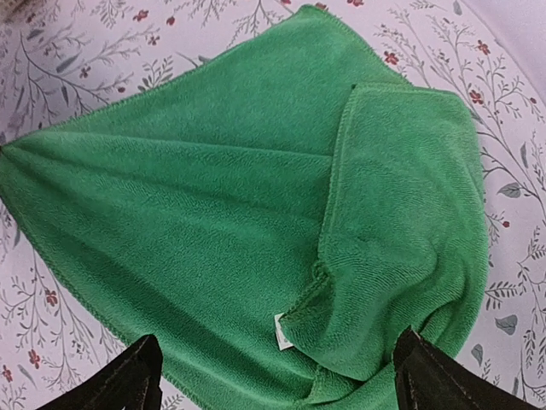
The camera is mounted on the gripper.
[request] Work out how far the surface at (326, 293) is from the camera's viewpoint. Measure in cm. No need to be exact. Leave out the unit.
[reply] 18
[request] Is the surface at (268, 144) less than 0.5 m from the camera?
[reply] Yes.
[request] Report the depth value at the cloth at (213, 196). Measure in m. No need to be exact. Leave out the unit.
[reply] 0.19
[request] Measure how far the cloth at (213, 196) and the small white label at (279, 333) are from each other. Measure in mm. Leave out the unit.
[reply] 100
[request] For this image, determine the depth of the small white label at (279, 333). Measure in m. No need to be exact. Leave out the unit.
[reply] 0.18
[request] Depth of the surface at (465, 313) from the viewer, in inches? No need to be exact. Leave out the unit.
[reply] 6
